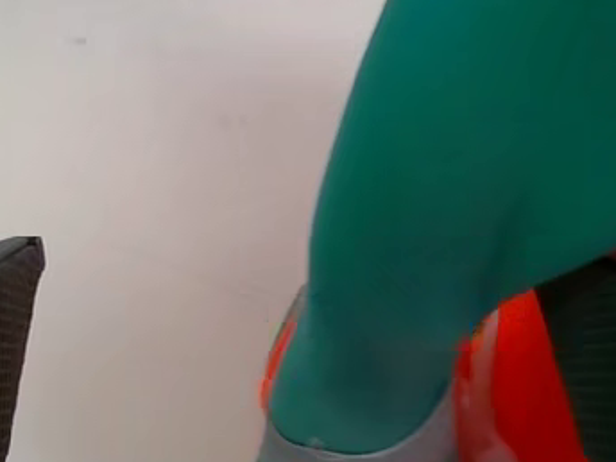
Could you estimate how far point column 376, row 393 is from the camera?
10.2 cm, roughly.
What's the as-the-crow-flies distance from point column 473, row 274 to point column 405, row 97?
The distance is about 2.2 cm.
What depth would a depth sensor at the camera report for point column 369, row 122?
Close to 7.1 cm.
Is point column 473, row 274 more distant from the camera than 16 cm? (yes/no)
No.
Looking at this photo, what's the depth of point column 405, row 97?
7.0 cm, roughly.
